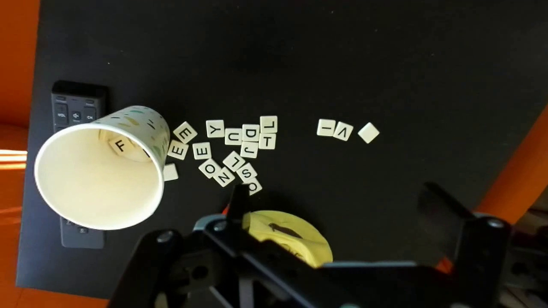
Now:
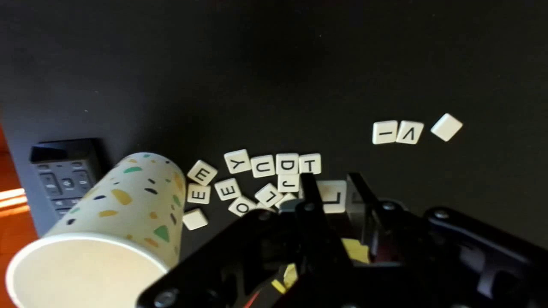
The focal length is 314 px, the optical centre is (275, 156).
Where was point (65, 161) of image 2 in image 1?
[81, 97]
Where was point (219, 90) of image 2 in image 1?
[213, 69]
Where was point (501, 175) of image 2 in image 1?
[403, 178]
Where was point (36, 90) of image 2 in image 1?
[74, 39]
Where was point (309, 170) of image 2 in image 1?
[266, 145]
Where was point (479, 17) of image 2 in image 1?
[393, 59]
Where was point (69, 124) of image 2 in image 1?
[91, 71]
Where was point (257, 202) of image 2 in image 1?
[223, 166]
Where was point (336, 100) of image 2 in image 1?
[295, 96]
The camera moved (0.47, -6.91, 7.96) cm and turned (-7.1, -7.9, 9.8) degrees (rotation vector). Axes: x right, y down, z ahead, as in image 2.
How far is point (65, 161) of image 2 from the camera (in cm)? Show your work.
Same point in image 1: (81, 97)
Lens distortion: small
Corrected for the turn = (81, 97) rotated by (7.1, 7.9, -9.8) degrees = (123, 91)
Parallax in y = 91 − 161 = -70 px
Pixels from centre = 91 − 156 = -65 px
Depth = (focal length × move down − pixels from centre × move ahead) / parallax = (314 × (-6.91) − (-65) × 7.96) / (-70) = (-2169.74 − (-517.4)) / (-70) = -1652.34 / (-70) = 23.6 cm
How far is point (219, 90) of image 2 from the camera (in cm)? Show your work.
Same point in image 1: (213, 69)
Lens distortion: small
Corrected for the turn = (213, 69) rotated by (7.1, 7.9, -9.8) degrees = (238, 36)
Parallax in y = 36 − 90 = -54 px
Pixels from centre = 36 − 156 = -120 px
Depth = (focal length × move down − pixels from centre × move ahead) / parallax = (314 × (-6.91) − (-120) × 7.96) / (-54) = (-2169.74 − (-955.2)) / (-54) = -1214.54 / (-54) = 22.5 cm
